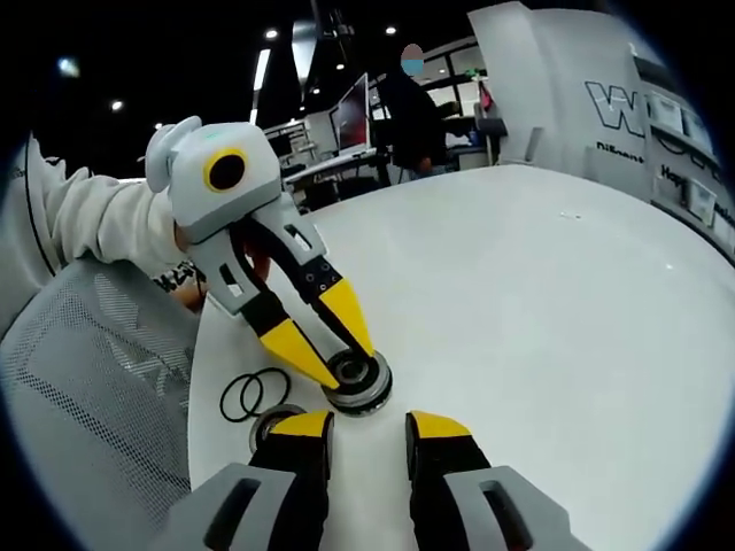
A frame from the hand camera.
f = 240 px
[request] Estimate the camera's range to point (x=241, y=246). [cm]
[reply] 14.6
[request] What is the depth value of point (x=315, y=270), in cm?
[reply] 14.4
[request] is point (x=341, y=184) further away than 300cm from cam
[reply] no
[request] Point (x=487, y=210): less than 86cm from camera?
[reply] yes
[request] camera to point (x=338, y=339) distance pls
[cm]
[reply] 18.9
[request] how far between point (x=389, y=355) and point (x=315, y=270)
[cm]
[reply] 7.7
